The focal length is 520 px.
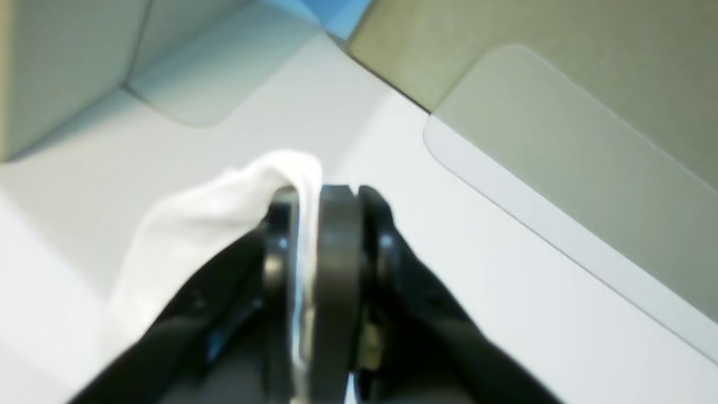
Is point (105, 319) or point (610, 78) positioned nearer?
point (105, 319)

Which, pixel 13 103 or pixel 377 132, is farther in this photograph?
pixel 377 132

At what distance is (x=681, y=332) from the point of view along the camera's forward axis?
45.7 centimetres

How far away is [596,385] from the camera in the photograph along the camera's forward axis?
0.372m

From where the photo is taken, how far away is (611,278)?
448mm

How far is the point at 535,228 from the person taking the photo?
438 mm

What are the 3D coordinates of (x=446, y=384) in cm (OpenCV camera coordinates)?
(1.2, 2.6, 7.1)

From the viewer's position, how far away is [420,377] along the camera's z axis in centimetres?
7.9

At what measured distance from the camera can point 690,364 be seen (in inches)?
17.65

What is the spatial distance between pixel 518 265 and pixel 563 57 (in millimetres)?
156

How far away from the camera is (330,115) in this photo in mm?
407

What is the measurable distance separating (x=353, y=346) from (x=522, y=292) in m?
0.322

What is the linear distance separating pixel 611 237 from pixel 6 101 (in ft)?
1.485

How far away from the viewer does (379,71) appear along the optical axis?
1.487 ft

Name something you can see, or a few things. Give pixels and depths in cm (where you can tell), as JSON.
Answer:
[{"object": "t-shirt", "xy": [205, 225]}, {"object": "grey box", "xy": [662, 45], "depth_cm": 36.7}]

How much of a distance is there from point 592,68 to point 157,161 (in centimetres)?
30.6

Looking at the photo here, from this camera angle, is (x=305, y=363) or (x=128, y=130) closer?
(x=305, y=363)

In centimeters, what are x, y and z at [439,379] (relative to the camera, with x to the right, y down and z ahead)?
(1.2, 2.6, 7.3)
